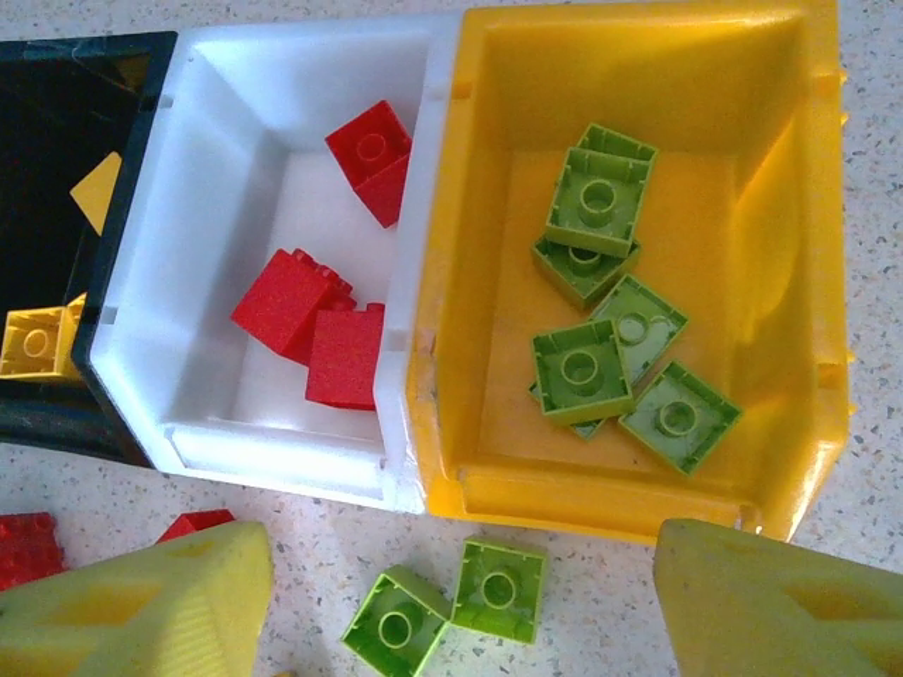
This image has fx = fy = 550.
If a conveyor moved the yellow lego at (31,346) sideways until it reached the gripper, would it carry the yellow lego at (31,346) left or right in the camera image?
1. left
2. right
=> 2
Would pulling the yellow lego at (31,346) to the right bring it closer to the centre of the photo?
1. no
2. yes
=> 2
